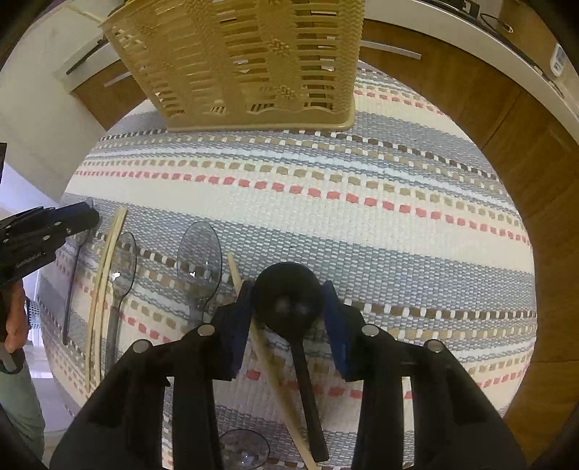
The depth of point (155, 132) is 0.19 metres.
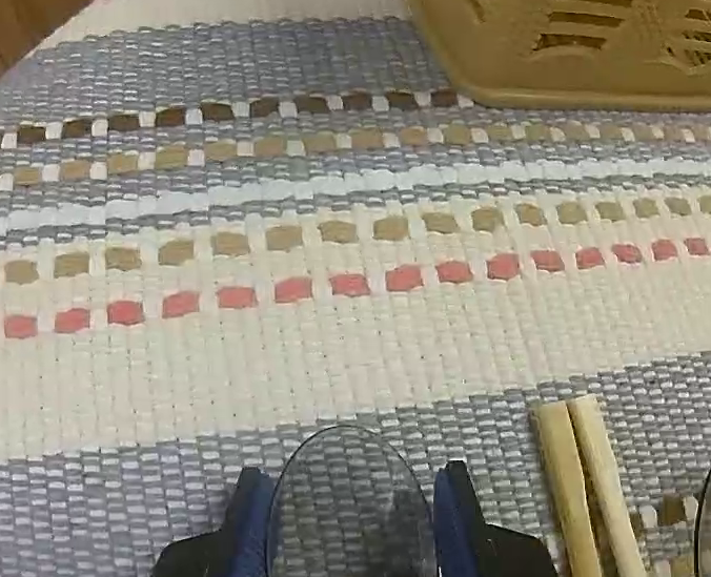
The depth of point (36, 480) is 0.12 metres.
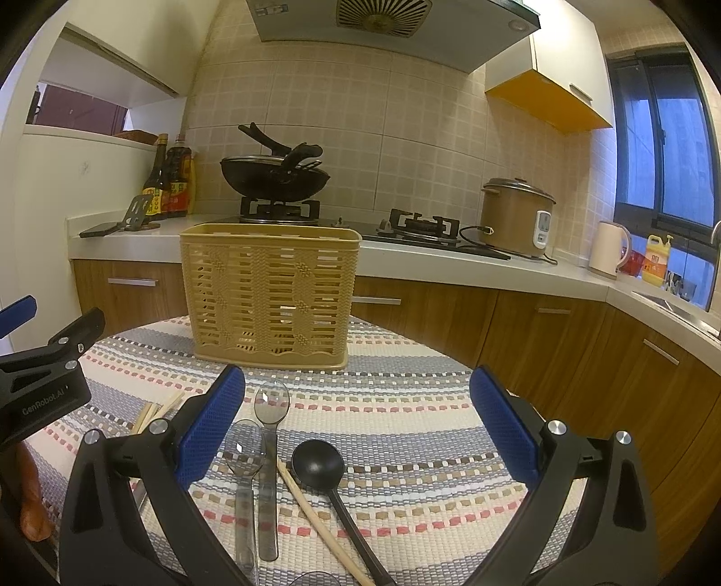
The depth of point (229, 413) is 0.09 metres.
